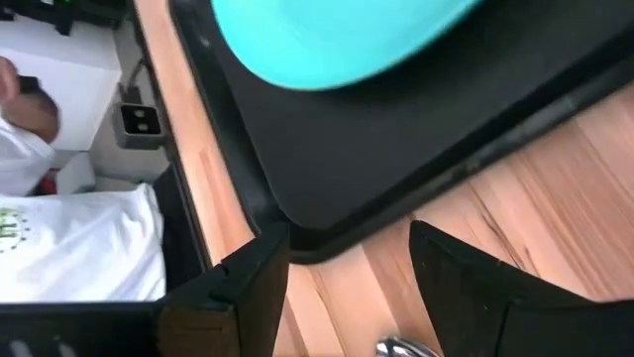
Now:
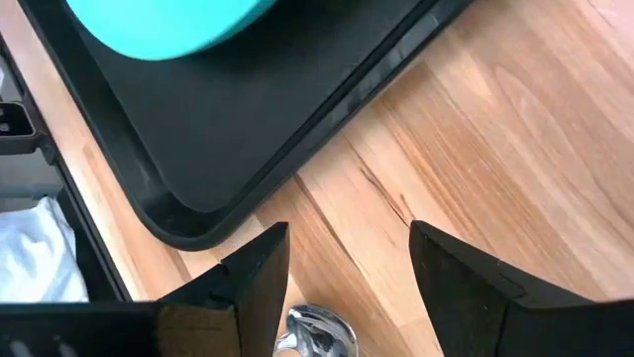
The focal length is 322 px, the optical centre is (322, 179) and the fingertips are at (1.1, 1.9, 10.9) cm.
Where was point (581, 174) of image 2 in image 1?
out of view
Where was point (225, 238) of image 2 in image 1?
[325, 261]
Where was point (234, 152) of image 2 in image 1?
[347, 181]
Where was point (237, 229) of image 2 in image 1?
[340, 256]
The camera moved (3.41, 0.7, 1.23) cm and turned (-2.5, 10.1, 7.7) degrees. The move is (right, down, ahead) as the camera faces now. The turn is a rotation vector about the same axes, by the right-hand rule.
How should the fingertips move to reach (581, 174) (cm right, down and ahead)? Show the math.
Match in image 1: out of view, so can't triangulate
Estimated depth ≈ 12.3 cm
Right of the camera = (x - centre x) · depth / focal length = (581 - 322) · 12.3 / 322 = 9.9 cm
Down from the camera = (y - centre y) · depth / focal length = (174 - 179) · 12.3 / 322 = -0.2 cm
From the fingertips = (right, down, depth) - fingertips = (9.9, -0.2, 12.3) - (1.1, 1.9, 10.9) = (8.8, -2.1, 1.4) cm
Between the fingers? no
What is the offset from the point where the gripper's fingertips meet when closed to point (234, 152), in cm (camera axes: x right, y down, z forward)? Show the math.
Match in image 1: (347, 181)
Lens distortion: small
With the camera's turn undone = (347, 181) rotated by (2.5, -10.1, -7.7) degrees = (289, 167)
Disparity in x = 289 - 234 = 55 px
Pixels from centre = 289 - 322 = -33 px
Depth = (focal length · move right - pixels from centre · move ahead) / disparity = (322 · 3.41 - (-33) · 1.23) / 55 = (1098.02 - (-40.59)) / 55 = 1138.61 / 55 = 20.7 cm
Right of the camera = (x - centre x) · depth / focal length = (234 - 322) · 20.7 / 322 = -5.7 cm
Down from the camera = (y - centre y) · depth / focal length = (152 - 179) · 20.7 / 322 = -1.7 cm
From the fingertips = (right, down, depth) - fingertips = (-5.7, -1.7, 20.7) - (1.1, 1.9, 10.9) = (-6.8, -3.6, 9.8) cm
Between the fingers? no
